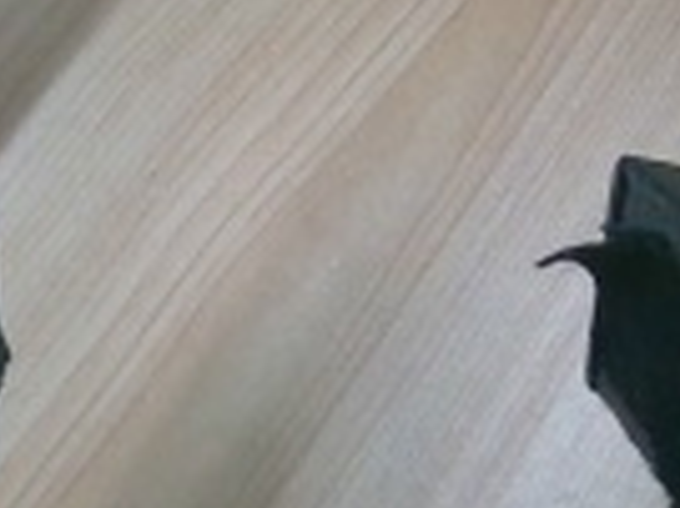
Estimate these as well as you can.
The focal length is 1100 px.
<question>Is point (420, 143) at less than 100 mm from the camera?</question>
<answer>nope</answer>
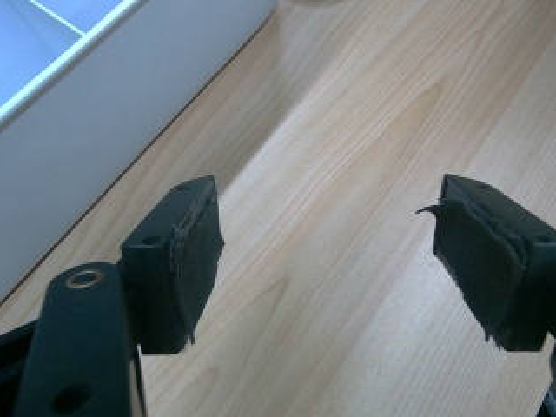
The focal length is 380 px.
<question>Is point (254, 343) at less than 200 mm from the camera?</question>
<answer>yep</answer>
